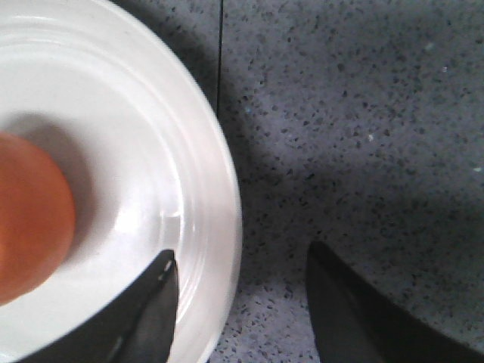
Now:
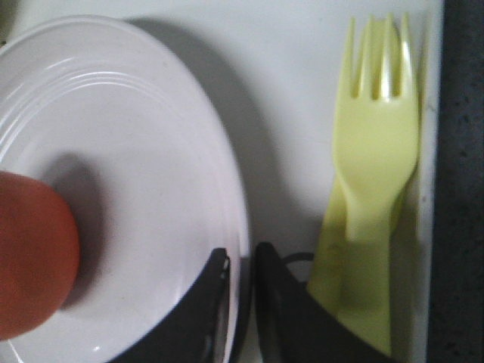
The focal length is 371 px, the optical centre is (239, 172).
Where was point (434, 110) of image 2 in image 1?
out of view
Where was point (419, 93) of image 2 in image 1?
out of view
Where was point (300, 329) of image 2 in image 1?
on the gripper
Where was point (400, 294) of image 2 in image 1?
out of view
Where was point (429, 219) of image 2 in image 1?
out of view
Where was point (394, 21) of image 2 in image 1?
out of view
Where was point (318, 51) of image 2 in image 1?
out of view
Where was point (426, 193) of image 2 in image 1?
out of view
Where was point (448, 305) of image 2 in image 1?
out of view
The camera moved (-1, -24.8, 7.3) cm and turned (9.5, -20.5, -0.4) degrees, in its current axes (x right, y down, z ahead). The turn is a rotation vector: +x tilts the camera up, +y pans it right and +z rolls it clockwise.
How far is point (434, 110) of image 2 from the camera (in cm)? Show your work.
In image 1: out of view, so can't triangulate
Depth ≈ 11.1 cm
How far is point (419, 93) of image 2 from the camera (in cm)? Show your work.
In image 1: out of view, so can't triangulate
Depth ≈ 11.4 cm
